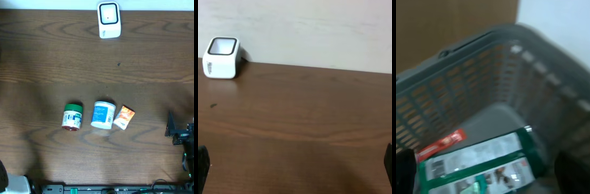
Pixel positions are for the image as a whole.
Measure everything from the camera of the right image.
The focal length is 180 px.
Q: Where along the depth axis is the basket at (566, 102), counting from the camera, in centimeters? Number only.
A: 33.8
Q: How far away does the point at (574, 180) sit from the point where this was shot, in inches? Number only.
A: 3.0
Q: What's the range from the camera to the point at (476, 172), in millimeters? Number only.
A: 421
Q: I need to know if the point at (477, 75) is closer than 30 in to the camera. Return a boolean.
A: True
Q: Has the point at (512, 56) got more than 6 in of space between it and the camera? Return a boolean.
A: True
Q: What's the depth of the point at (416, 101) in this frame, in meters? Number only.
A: 0.324
